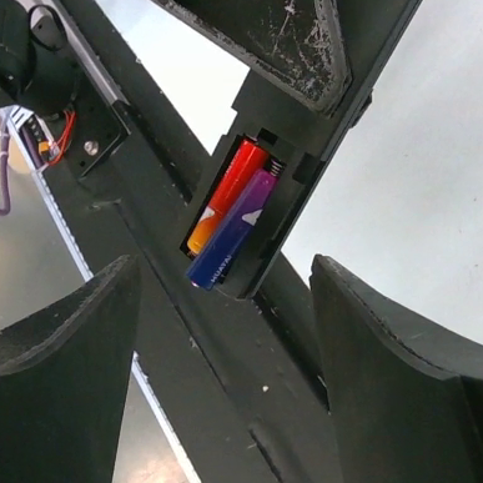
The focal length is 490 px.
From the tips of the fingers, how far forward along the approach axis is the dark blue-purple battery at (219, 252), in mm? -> 6 millimeters
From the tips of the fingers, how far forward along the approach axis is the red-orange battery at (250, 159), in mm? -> 30 millimeters
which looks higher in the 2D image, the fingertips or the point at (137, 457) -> The fingertips
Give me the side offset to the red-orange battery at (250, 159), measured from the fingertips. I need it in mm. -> Right: 8 millimeters
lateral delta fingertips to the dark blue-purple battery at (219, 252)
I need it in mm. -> Left: 2 millimeters
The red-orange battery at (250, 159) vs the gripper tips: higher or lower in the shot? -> Higher
